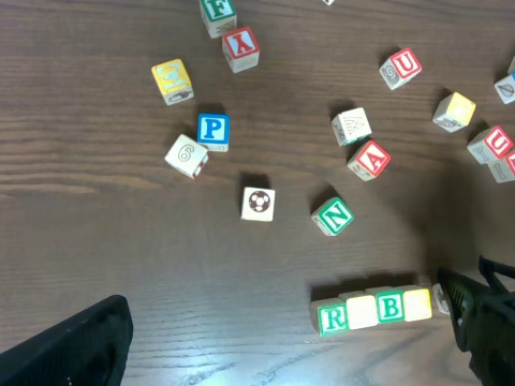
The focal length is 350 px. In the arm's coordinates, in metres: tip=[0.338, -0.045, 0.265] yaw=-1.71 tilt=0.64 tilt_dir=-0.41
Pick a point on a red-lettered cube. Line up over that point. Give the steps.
Red-lettered cube: at (371, 159)
Where the gripper would land: (242, 266)
Error right in the image ≈ 0.129 m
Error up in the image ≈ 0.113 m
Image right, in the arm's axes = (cos(yaw), sin(yaw)) = (cos(-1.71), sin(-1.71)) = (-0.139, -0.990)
Image up, in the arm's axes = (-sin(yaw), cos(yaw)) = (0.990, -0.139)
Move = error right × image right + error up × image up = 0.129 × (-0.139, -0.990) + 0.113 × (0.990, -0.139) = (0.094, -0.143) m
Goal = tip + move = (0.338, -0.045) + (0.094, -0.143) = (0.432, -0.188) m
Length of the move = √(0.094² + (-0.143)²) = 0.171 m
Lined up to begin with (within 0.02 m)? 0.171 ≥ 0.02, so no
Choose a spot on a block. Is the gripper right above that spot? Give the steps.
Block: at (171, 76)
Where the gripper would land: (242, 266)
Error right in the image ≈ -0.077 m
Error up in the image ≈ 0.182 m
Image right, in the arm's axes = (cos(yaw), sin(yaw)) = (cos(-1.71), sin(-1.71)) = (-0.139, -0.990)
Image up, in the arm's axes = (-sin(yaw), cos(yaw)) = (0.990, -0.139)
Move = error right × image right + error up × image up = -0.077 × (-0.139, -0.990) + 0.182 × (0.990, -0.139) = (0.191, 0.051) m
Goal = tip + move = (0.338, -0.045) + (0.191, 0.051) = (0.529, 0.006) m
Length of the move = √(0.191² + 0.051²) = 0.198 m
Lined up (within 0.02 m)? 0.198 ≥ 0.02, so no
